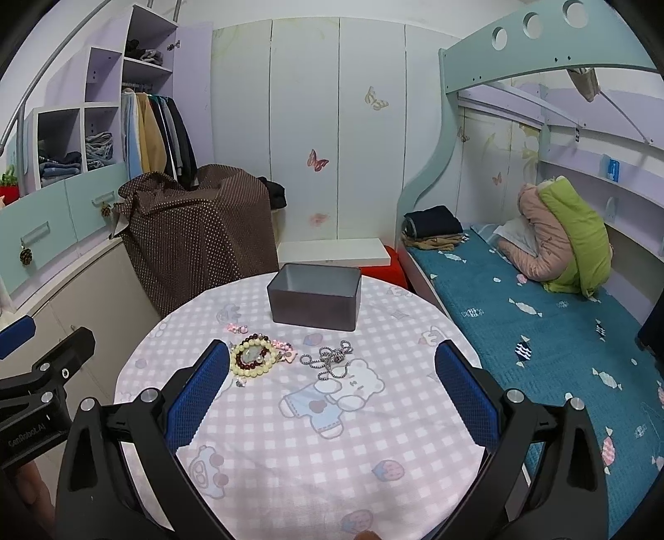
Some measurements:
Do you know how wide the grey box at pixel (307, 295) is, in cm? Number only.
14.6
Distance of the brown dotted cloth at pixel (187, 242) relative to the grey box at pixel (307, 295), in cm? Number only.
62.7
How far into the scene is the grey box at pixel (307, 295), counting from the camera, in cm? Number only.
38.8
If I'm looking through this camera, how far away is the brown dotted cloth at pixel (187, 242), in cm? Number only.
78.9
